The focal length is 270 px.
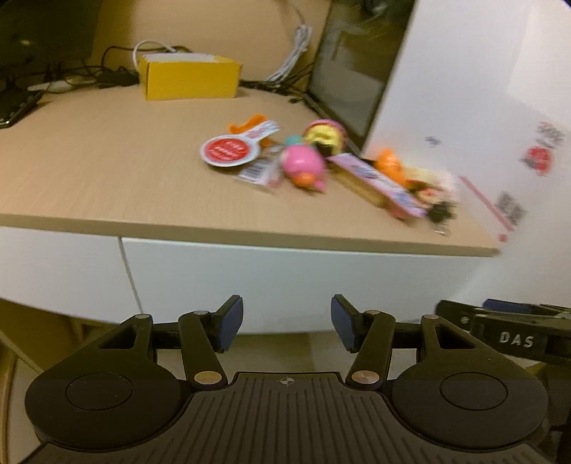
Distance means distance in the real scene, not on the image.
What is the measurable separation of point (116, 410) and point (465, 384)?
0.283ft

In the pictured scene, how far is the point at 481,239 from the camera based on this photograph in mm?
261

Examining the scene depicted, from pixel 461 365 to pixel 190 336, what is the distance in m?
0.084

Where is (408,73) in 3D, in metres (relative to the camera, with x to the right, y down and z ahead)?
(0.112, -0.154, 0.191)

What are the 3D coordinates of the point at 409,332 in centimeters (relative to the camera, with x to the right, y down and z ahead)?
(4.5, 3.4, 8.5)

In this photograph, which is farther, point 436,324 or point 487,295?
point 487,295

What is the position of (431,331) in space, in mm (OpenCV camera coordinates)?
(50, 31, 77)

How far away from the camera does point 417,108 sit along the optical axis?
8.69 inches

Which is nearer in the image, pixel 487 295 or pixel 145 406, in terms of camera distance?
pixel 145 406

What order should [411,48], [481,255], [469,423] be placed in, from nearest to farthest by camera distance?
[469,423] → [411,48] → [481,255]

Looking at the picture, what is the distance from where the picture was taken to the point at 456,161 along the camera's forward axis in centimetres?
26.7

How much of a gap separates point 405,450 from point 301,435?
2.2 centimetres

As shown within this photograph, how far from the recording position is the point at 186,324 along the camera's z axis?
0.283 ft

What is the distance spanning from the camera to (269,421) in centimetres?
4.6

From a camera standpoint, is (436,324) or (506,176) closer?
(436,324)

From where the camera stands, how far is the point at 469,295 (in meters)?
0.307

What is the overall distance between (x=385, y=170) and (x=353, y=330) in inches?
7.53

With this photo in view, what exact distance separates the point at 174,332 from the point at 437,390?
3.37 inches

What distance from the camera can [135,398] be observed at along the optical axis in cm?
4.7

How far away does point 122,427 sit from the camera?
0.126 ft

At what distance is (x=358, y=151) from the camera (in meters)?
0.253

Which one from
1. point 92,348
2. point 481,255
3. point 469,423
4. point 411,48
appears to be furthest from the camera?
point 481,255

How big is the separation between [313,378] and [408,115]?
25.8 cm
